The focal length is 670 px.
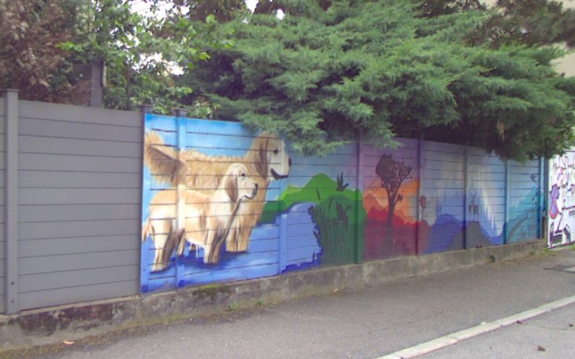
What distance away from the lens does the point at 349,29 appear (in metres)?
9.13

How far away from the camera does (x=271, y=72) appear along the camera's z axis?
28.7 ft

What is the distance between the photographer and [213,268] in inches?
298

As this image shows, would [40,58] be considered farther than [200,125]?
No

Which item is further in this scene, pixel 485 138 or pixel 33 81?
pixel 485 138

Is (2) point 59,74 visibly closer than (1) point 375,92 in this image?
Yes

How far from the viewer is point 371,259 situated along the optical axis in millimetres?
10116

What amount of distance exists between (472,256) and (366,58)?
5.47m

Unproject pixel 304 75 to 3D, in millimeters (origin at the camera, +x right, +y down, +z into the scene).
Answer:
(171, -1183, 8083)

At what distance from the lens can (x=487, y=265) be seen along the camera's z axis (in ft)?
41.6

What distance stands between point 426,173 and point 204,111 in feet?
15.3

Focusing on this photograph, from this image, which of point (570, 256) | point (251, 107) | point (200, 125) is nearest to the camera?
point (200, 125)

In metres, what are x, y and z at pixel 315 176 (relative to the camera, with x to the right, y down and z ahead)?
(0.34, -0.04, 9.14)

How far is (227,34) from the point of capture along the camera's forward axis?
794 cm

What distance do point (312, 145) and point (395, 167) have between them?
308 cm

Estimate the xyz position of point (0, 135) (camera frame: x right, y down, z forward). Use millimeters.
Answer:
(-2413, -356, 5328)

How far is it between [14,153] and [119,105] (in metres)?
2.01

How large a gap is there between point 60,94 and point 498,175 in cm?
959

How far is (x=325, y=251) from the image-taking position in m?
9.36

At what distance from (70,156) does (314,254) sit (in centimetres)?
413

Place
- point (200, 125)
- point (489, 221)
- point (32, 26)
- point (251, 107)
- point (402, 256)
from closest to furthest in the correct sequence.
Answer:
point (32, 26) < point (200, 125) < point (251, 107) < point (402, 256) < point (489, 221)

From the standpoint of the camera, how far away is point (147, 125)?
6.68 meters

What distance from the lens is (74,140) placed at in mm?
5997
